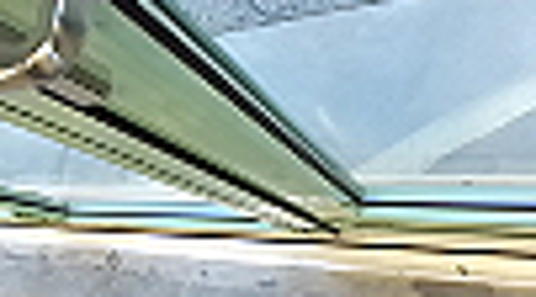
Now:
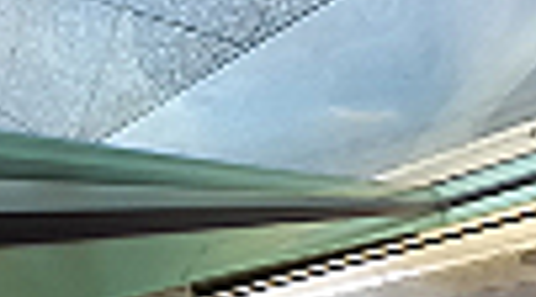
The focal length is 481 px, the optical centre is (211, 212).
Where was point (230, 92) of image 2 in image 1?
[240, 55]
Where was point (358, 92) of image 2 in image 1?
[338, 91]
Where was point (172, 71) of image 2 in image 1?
[194, 12]
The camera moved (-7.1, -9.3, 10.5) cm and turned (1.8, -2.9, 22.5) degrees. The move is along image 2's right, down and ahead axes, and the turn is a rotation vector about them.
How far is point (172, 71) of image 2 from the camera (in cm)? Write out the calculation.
In image 1: (194, 12)
Lens distortion: small
With the camera's turn undone = (194, 12) rotated by (-1.8, 2.9, -22.5) degrees = (147, 47)
Parallax in x = 147 − 172 = -25 px
Pixels from centre = 147 − 211 = -64 px
Depth = (focal length × move right − pixels from centre × move ahead) / parallax = (481 × (-7.1) − (-64) × 10.5) / (-25) = (-3415.1 − (-672)) / (-25) = -2743.1 / (-25) = 109.7 cm
